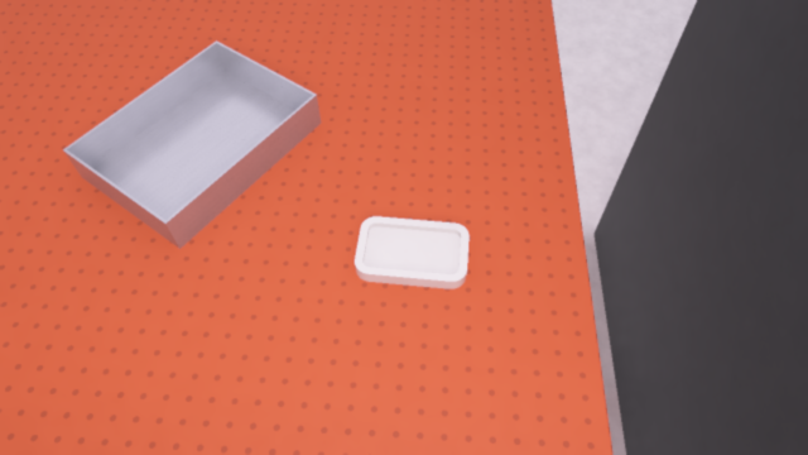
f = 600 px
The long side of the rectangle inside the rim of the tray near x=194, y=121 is 246 mm.
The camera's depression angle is 55°.
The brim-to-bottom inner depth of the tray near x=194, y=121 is 48 mm.
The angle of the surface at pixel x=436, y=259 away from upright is 90°.
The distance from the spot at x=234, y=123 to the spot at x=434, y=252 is 340 mm.
